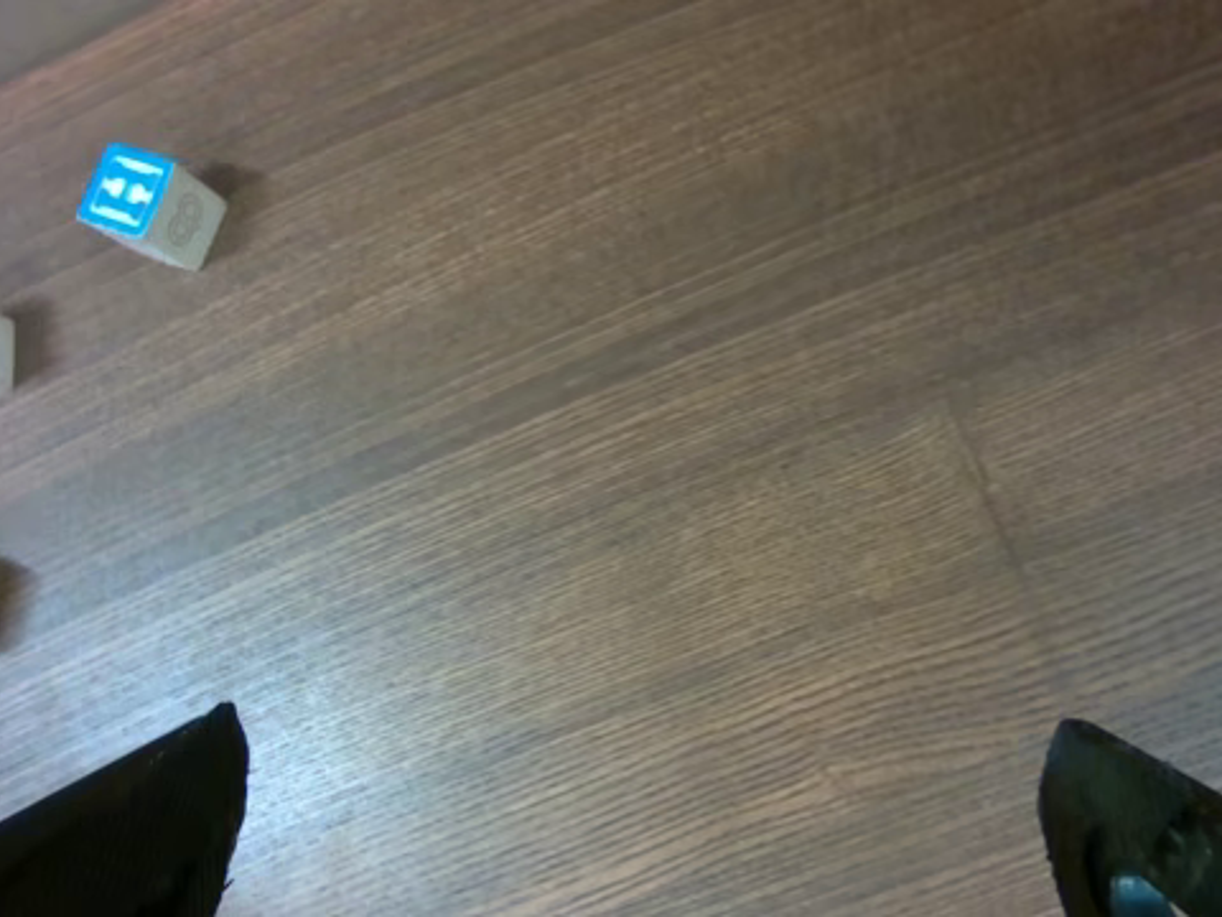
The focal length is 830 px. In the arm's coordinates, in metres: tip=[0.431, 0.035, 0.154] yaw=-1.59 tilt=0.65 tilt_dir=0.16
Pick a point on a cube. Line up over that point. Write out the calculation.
Cube: at (151, 207)
Where the gripper would land: (716, 682)
Error right in the picture ≈ -0.193 m
Error up in the picture ≈ 0.157 m
Picture right, in the arm's axes = (cos(yaw), sin(yaw)) = (cos(-1.59), sin(-1.59)) = (-0.019, -1.000)
Picture up, in the arm's axes = (-sin(yaw), cos(yaw)) = (1.000, -0.019)
Move = error right * picture right + error up * picture up = -0.193 * (-0.019, -1.000) + 0.157 * (1.000, -0.019) = (0.161, 0.190) m
New position = tip + move = (0.431, 0.035) + (0.161, 0.190) = (0.592, 0.225) m
Distance to move = sqrt(0.161^2 + 0.190^2) = 0.249 m
Lined up before the move (within 0.02 m)? 0.249 >= 0.02, so no
